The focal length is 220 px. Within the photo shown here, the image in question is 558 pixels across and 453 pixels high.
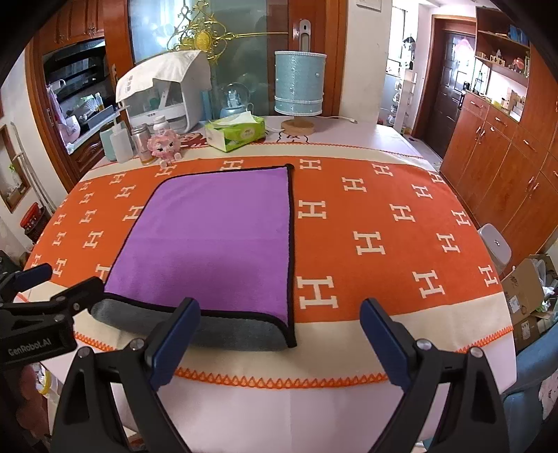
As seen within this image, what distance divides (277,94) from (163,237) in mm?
464

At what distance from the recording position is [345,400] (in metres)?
0.172

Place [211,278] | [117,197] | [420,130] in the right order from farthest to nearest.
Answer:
[420,130] → [117,197] → [211,278]

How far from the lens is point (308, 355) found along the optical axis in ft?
0.686

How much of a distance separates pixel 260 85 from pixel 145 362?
0.855m

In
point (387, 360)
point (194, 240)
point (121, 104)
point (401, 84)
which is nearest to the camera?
point (387, 360)

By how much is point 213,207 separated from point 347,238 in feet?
0.741

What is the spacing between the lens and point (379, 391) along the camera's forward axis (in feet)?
0.572

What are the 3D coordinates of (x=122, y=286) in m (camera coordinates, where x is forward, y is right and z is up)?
(0.251, -0.236, -0.070)

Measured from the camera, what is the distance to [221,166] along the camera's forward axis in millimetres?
450

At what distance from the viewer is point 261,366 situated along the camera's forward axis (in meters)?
0.201

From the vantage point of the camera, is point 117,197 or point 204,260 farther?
point 117,197

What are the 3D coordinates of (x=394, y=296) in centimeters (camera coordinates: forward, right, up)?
(24.9, 15.3, -7.6)

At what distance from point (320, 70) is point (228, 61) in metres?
0.381

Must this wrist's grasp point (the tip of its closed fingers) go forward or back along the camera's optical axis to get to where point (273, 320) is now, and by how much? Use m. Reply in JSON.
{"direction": "forward", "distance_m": 0.083}

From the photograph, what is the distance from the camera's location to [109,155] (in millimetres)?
512

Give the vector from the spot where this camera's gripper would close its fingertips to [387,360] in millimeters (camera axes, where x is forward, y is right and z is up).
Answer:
(-50, 50, -20)

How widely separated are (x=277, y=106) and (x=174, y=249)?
46.4 cm

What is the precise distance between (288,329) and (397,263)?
7.47 inches

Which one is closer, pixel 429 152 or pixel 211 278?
pixel 211 278

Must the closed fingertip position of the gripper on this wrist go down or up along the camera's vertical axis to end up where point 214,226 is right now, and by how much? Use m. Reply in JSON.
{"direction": "up", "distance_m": 0.057}

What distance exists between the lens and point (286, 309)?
241mm

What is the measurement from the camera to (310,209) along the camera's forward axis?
1.160ft

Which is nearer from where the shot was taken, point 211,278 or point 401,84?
point 211,278

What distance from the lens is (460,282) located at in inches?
9.90

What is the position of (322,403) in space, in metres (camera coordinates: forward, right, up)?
(0.172, 0.044, -0.172)

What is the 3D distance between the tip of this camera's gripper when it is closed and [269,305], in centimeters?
12.3
